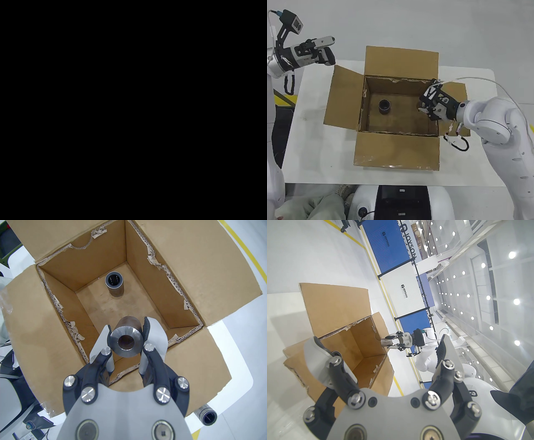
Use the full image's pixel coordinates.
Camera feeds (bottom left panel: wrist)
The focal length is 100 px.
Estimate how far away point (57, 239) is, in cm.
19.3
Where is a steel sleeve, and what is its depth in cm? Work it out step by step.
Pixel: (127, 341)
Endpoints: (110, 336), (142, 336)
Size in pixels = 142 - 110 = 32 px
Physical size ~ 3.2 cm
Depth = focal length * physical size / size in pixels = 100 * 3.2 / 32 = 10.0 cm
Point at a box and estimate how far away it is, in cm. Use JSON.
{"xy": [183, 266], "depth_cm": 18.0}
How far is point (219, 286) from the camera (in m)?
0.167
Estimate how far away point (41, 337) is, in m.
0.184
